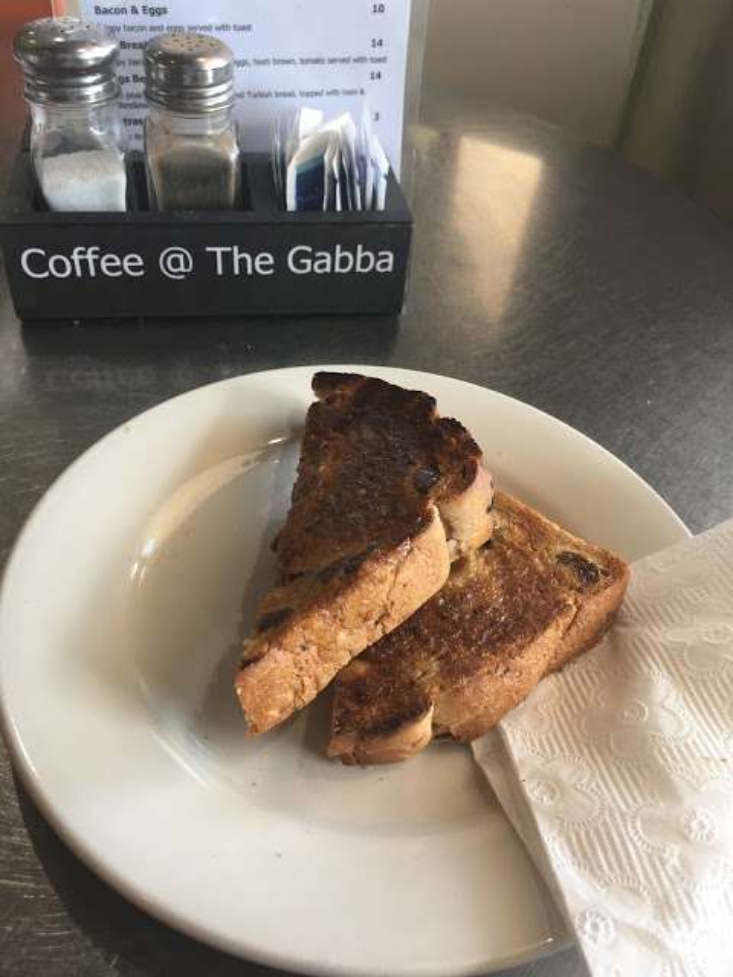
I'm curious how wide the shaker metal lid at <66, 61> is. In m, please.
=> Approximately 0.043 m.
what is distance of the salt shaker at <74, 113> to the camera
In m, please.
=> Approximately 0.538 m.
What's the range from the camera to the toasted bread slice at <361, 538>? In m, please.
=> Approximately 0.452 m.
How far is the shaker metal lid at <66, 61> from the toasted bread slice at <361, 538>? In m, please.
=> Approximately 0.221 m.
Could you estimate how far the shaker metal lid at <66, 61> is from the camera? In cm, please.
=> Approximately 51.8 cm.
